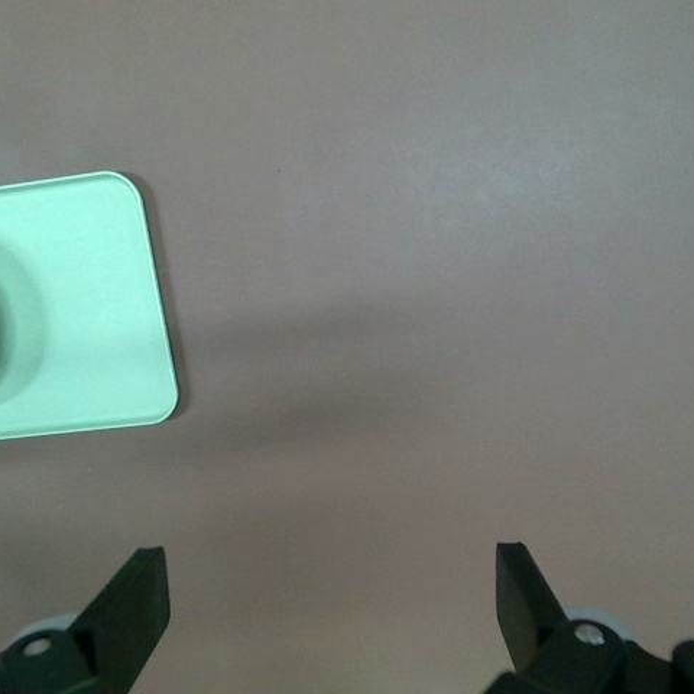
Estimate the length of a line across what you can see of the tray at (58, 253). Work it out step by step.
Real size ≈ 26.9 cm
Opposite edges: (16, 185), (42, 434)
Apparent size = sqrt((42 - 16)^2 + (434 - 185)^2) = 250 px
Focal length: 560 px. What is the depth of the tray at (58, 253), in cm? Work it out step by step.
Depth = focal length * real size / apparent size = 560 * 26.9 / 250 = 60.3 cm
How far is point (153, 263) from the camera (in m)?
0.577
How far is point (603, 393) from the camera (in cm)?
57.1
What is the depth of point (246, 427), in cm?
60.5
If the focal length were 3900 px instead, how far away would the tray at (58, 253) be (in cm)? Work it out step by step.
Depth = focal length * real size / apparent size = 3900 * 26.9 / 250 = 419.6 cm
